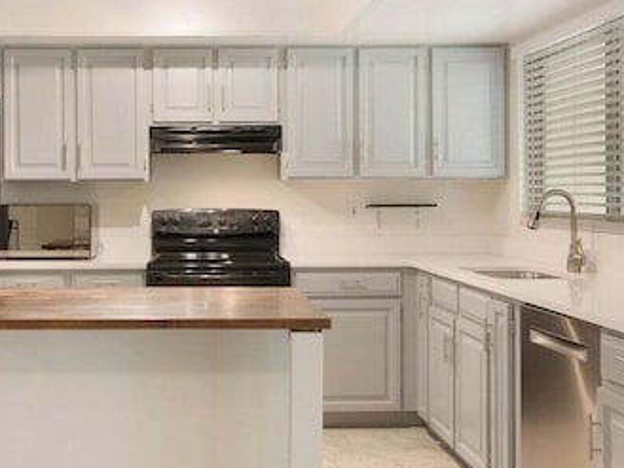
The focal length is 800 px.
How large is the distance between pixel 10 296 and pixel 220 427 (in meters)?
0.84

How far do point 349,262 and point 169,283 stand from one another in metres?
1.01

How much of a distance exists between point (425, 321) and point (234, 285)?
104cm

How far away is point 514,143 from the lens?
4.79m

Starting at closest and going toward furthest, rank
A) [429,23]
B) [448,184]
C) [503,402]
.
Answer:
[503,402], [429,23], [448,184]

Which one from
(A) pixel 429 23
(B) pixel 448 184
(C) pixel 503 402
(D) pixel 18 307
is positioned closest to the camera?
(D) pixel 18 307

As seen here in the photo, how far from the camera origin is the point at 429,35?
4.47 metres

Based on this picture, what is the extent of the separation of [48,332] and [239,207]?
2590mm

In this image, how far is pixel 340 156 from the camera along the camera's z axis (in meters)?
4.69

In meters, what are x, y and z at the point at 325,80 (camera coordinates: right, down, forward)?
(0.07, -0.89, 4.64)

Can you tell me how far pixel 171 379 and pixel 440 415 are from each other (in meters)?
2.05

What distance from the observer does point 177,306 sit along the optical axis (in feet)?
7.94

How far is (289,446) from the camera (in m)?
2.42

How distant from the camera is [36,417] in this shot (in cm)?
242

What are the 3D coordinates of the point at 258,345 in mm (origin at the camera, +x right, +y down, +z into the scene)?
(-168, 347, 2506)

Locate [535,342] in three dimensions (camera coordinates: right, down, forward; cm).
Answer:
(80, 39, 307)

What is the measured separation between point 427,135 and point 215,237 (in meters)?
1.39

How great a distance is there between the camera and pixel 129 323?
217cm

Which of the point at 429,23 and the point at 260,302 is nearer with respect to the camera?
the point at 260,302

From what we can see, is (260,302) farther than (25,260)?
No

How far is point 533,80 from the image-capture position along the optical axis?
457 centimetres

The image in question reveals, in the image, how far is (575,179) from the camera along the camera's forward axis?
4113 millimetres
